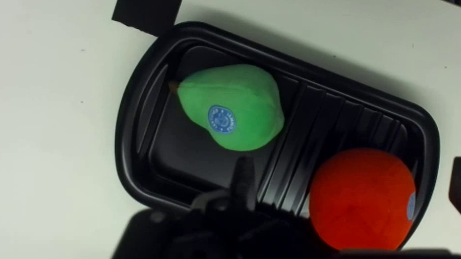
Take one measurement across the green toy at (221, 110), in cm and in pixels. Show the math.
True size: about 7.2 cm
Endpoints: (188, 117), (279, 99)
Apparent size = sqrt((279 - 188)^2 + (117 - 99)^2) = 93 px
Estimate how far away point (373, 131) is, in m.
0.310
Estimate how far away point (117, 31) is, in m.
0.308
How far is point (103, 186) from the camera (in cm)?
32.4
